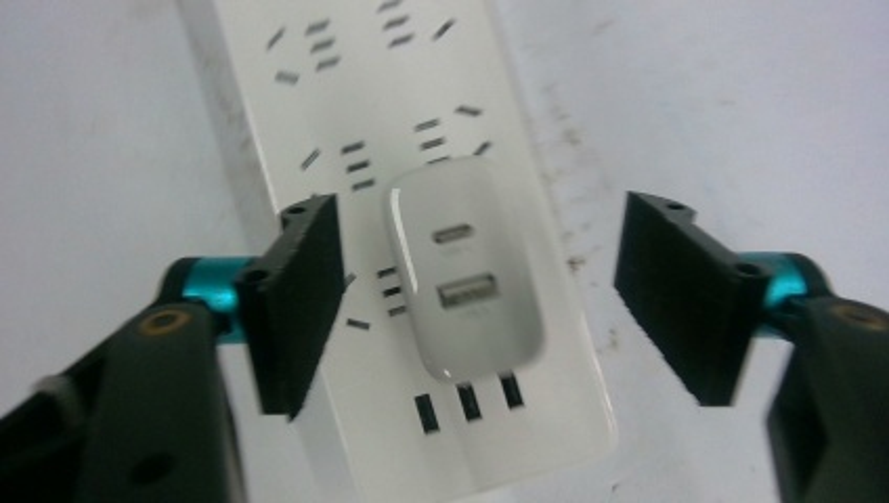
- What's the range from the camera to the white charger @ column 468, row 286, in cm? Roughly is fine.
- Roughly 14 centimeters from the viewpoint.
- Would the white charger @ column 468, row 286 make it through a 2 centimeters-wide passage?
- No.
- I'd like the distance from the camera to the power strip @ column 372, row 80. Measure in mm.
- 148 millimeters.
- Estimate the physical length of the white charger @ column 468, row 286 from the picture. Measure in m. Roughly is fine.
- Estimated 0.07 meters.
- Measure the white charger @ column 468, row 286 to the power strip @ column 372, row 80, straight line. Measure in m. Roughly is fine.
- Around 0.07 meters, point to point.
